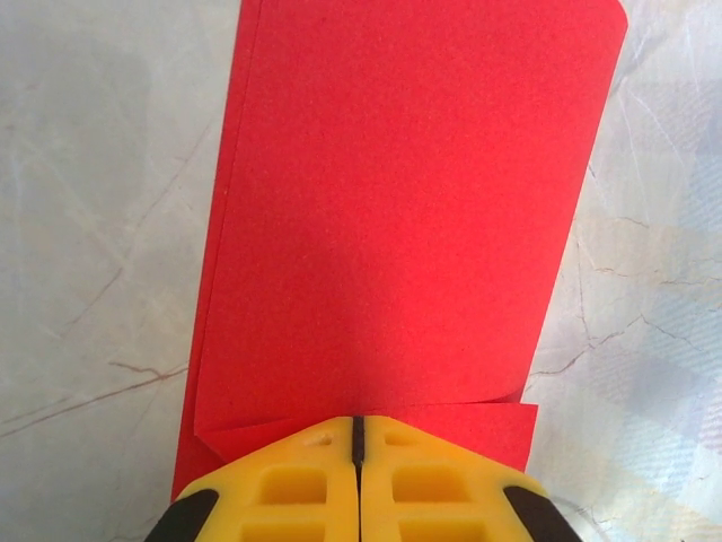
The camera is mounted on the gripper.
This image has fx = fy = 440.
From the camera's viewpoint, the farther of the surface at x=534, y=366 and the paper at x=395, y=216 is the surface at x=534, y=366.
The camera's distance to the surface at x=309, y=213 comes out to 8 centimetres.
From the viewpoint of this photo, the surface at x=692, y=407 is 24 centimetres away.
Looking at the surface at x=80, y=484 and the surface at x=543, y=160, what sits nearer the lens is the surface at x=80, y=484.
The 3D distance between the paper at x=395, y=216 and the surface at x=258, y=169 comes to 3 centimetres.
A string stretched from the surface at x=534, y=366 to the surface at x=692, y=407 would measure 17 centimetres.
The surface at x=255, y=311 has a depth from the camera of 7 centimetres.
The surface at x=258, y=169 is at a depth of 7 centimetres.
